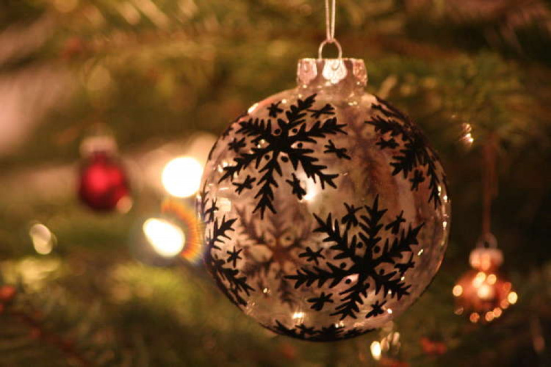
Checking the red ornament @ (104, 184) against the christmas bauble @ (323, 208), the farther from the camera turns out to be the red ornament.
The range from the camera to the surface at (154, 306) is 19.1 in.
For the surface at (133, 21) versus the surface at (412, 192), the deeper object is the surface at (133, 21).
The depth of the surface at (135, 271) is 21.7 in.
